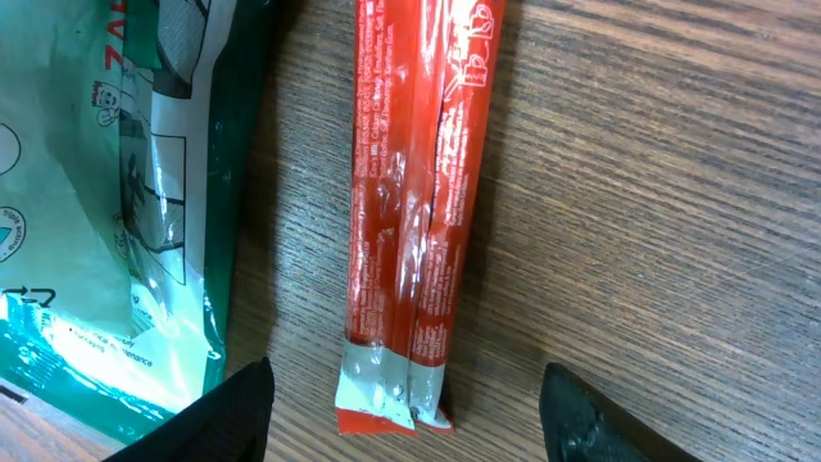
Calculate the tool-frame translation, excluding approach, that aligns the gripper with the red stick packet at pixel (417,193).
2 mm right and 42 mm up
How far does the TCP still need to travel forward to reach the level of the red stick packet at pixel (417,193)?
10 mm
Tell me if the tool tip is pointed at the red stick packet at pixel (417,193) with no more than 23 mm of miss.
no
